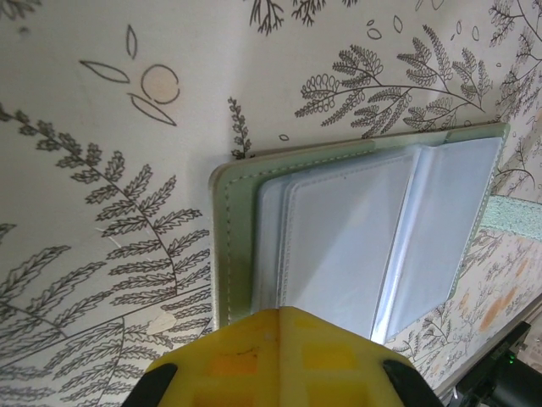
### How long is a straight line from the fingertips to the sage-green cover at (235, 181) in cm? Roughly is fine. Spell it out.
four centimetres

